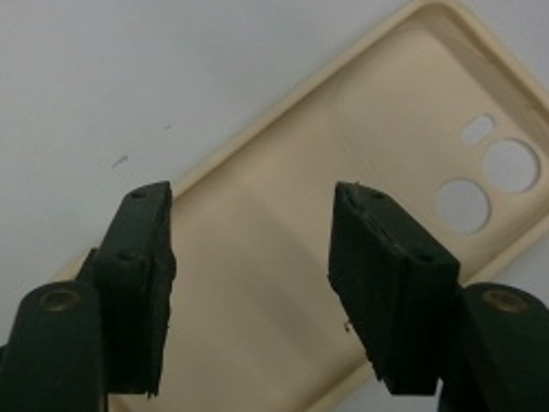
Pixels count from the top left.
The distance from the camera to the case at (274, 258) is 15 cm.
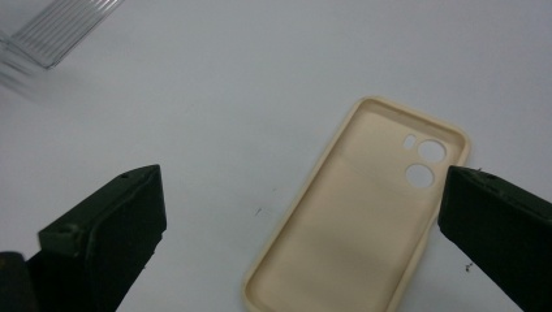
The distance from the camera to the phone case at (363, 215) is 18 cm.
